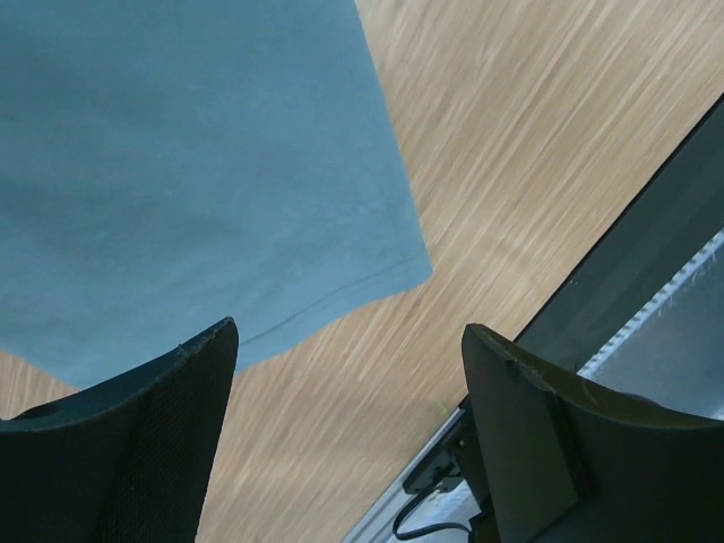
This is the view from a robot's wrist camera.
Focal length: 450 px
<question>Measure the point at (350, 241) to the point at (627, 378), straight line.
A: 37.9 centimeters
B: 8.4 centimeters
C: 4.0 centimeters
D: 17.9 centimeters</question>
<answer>A</answer>
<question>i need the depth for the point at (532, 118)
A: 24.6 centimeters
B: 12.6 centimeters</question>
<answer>A</answer>
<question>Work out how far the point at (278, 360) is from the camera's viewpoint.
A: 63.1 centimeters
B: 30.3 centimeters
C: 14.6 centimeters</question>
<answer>B</answer>
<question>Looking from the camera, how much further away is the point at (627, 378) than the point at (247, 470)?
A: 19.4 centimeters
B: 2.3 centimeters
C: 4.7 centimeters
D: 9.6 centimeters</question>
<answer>D</answer>
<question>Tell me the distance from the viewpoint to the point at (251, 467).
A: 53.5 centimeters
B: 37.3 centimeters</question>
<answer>B</answer>
